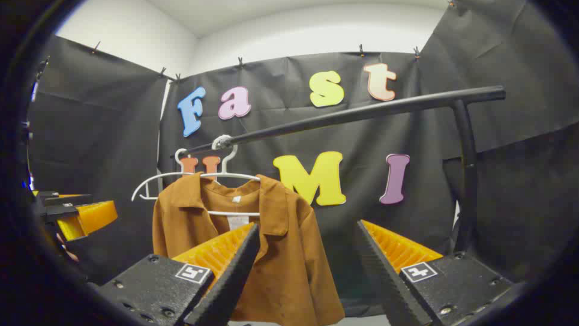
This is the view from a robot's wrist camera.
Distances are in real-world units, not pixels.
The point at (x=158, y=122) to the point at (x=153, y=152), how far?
23 centimeters

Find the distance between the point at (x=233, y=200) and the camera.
40 centimeters

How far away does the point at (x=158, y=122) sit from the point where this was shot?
104 centimeters

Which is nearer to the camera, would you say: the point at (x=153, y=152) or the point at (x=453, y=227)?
The point at (x=453, y=227)

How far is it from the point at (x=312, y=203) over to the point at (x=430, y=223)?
68 centimeters

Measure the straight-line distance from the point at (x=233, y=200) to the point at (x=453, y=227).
108 centimeters

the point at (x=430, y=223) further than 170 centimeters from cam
No

